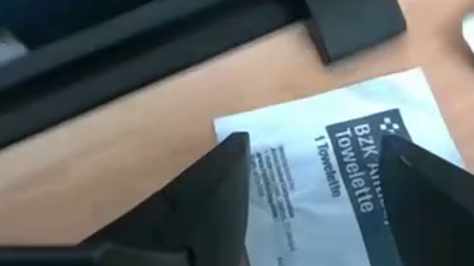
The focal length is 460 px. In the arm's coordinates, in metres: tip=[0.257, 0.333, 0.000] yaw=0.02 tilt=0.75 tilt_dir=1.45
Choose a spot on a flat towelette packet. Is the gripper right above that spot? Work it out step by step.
Flat towelette packet: at (335, 190)
Where the gripper would land: (313, 159)
Gap right in the image ≈ 0.005 m
Gap up in the image ≈ -0.008 m
Image right, in the arm's axes = (cos(yaw), sin(yaw)) = (cos(0.02), sin(0.02)) = (1.000, 0.020)
Image up, in the arm's axes = (-sin(yaw), cos(yaw)) = (-0.020, 1.000)
Move = gap right × image right + gap up × image up = 0.005 × (1.000, 0.020) + (-0.008) × (-0.020, 1.000) = (0.005, -0.008) m
New position = tip + move = (0.257, 0.333) + (0.005, -0.008) = (0.262, 0.325) m
Distance to move = √(0.005² + (-0.008)²) = 0.009 m
Lined up (within 0.02 m)? 0.009 < 0.02, so yes
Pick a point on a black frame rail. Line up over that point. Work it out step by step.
Black frame rail: at (104, 45)
Where the gripper would land: (313, 159)
Gap right in the image ≈ -0.054 m
Gap up in the image ≈ 0.027 m
Image right, in the arm's axes = (cos(yaw), sin(yaw)) = (cos(0.02), sin(0.02)) = (1.000, 0.020)
Image up, in the arm's axes = (-sin(yaw), cos(yaw)) = (-0.020, 1.000)
Move = gap right × image right + gap up × image up = -0.054 × (1.000, 0.020) + 0.027 × (-0.020, 1.000) = (-0.055, 0.026) m
New position = tip + move = (0.257, 0.333) + (-0.055, 0.026) = (0.202, 0.359) m
Distance to move = √((-0.055)² + 0.026²) = 0.061 m
Lined up already (within 0.02 m)? 0.061 ≥ 0.02, so no
